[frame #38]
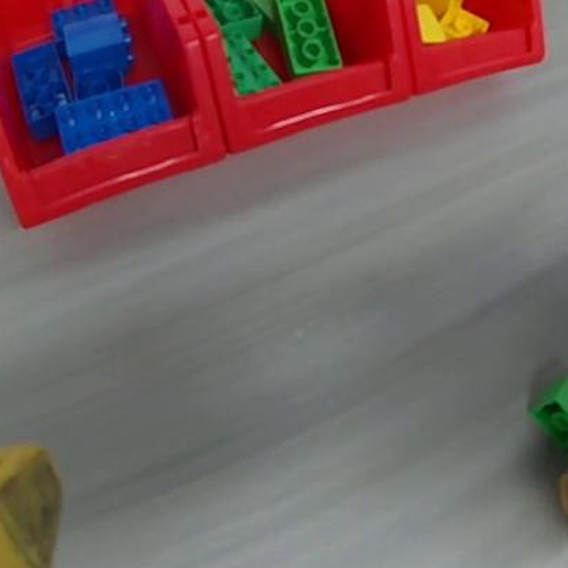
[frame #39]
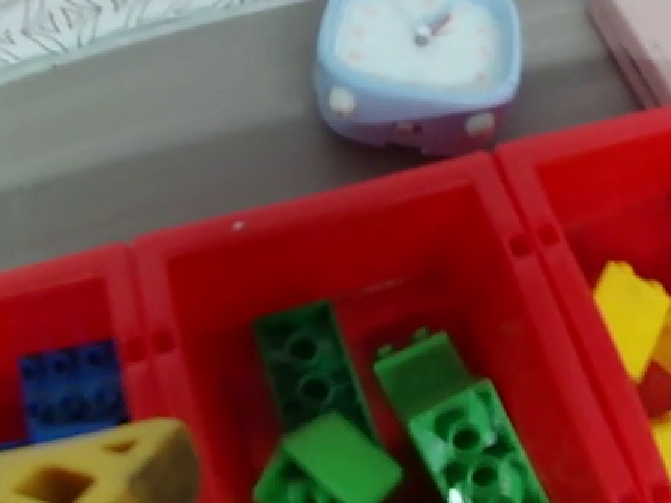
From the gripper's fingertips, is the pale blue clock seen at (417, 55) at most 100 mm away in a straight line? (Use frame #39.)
No
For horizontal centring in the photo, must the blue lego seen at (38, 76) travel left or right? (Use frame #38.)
Right
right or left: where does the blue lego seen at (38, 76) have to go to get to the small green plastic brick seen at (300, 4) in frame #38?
Right
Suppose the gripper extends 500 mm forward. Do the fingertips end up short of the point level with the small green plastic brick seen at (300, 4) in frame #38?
No
